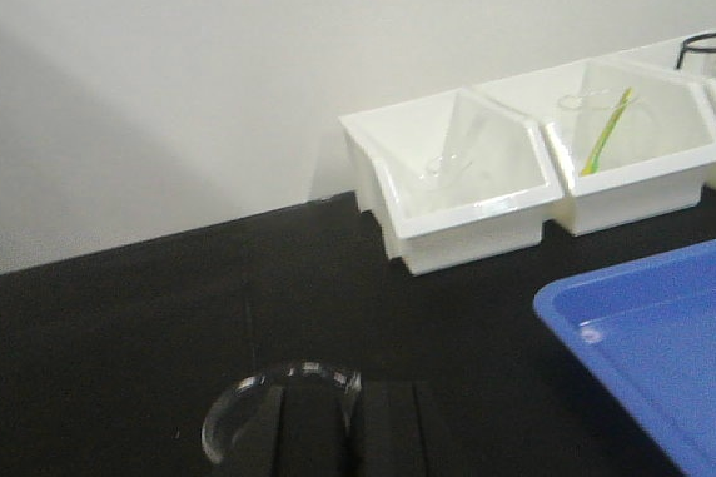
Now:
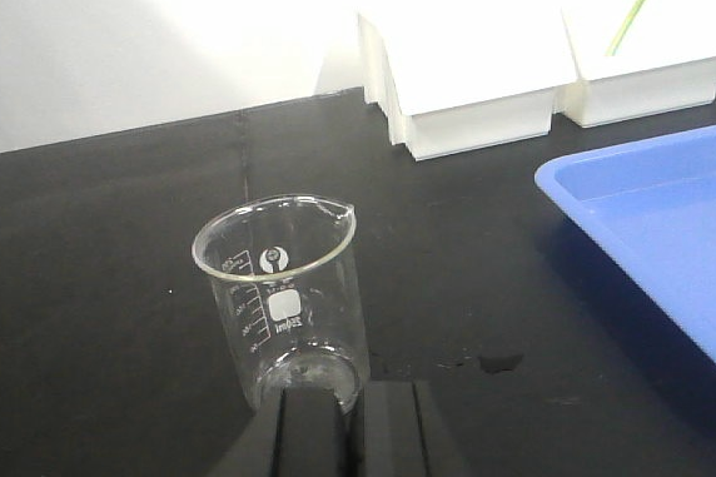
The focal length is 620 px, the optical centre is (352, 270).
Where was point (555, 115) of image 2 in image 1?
[545, 223]
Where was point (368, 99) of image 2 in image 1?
[361, 207]
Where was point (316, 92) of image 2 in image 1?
[309, 198]
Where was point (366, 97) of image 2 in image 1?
[359, 204]
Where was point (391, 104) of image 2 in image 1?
[384, 220]
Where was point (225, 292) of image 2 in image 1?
out of view
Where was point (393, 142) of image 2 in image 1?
[390, 255]
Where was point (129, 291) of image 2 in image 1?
[134, 436]
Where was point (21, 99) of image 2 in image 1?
[23, 222]
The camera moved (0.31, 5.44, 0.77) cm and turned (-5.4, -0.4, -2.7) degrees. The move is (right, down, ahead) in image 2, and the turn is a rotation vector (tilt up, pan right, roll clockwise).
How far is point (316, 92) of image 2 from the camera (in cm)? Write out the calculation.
Match in image 1: (309, 198)
Lens distortion: small
Without the rotation = (309, 198) rotated by (5.4, 0.4, 2.7) degrees = (318, 136)
Parallax in y = 136 - 92 = 44 px
Pixels from centre = 136 - 270 = -134 px
Depth = (focal length × move down - pixels from centre × move ahead) / parallax = (620 × 5.44 - (-134) × 0.77) / 44 = (3372.8 - (-103.18)) / 44 = 3475.98 / 44 = 79.0 cm
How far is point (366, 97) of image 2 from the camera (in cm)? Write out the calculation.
Match in image 1: (359, 204)
Lens distortion: small
Without the rotation = (359, 204) rotated by (5.4, 0.4, 2.7) degrees = (368, 145)
Parallax in y = 145 - 97 = 48 px
Pixels from centre = 145 - 270 = -125 px
Depth = (focal length × move down - pixels from centre × move ahead) / parallax = (620 × 5.44 - (-125) × 0.77) / 48 = (3372.8 - (-96.25)) / 48 = 3469.05 / 48 = 72.3 cm
